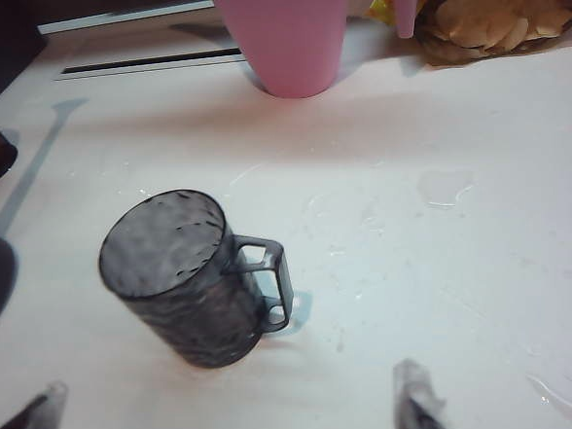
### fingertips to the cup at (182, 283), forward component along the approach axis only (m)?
0.116 meters

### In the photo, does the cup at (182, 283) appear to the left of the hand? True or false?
true

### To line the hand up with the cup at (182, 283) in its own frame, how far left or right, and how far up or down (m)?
left by 0.036 meters, down by 0.059 meters

